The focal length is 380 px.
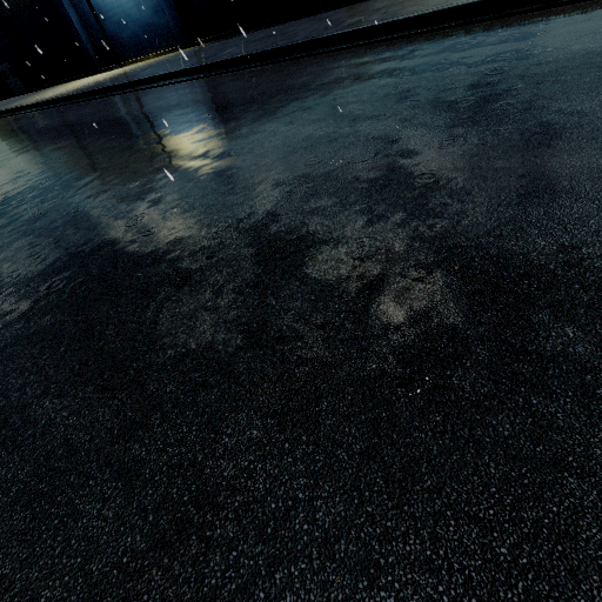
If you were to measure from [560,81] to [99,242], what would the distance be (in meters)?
4.76

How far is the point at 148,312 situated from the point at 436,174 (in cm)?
236

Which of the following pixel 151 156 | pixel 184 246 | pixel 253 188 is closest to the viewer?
pixel 184 246

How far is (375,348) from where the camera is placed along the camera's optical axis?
71.7 inches

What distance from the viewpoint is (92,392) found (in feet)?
7.00

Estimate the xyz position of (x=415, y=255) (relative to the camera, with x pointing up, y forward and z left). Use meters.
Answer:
(0.28, 2.23, -0.68)

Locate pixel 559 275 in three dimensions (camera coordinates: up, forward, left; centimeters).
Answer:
(13, 184, -126)

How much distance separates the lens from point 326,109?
4.89 m

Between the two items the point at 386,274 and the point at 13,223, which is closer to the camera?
the point at 386,274

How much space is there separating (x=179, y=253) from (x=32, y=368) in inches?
49.2

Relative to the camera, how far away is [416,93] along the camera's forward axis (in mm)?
4399

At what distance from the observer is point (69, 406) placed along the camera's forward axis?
2.10m

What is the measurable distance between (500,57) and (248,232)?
13.8 ft

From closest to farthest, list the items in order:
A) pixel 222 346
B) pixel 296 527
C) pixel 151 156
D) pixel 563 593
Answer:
pixel 563 593 → pixel 296 527 → pixel 222 346 → pixel 151 156

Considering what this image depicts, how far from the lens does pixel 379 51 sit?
22.2 feet

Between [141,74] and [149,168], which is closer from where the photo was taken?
[149,168]

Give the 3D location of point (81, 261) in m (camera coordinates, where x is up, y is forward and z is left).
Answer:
(0.38, 3.43, 2.01)

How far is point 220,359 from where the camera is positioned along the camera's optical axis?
2049 mm

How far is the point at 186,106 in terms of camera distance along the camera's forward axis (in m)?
7.78

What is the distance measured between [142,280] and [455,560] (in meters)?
2.56

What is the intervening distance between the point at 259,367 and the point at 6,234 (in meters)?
4.50

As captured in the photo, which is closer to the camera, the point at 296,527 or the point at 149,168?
the point at 296,527

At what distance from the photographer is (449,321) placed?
5.96ft
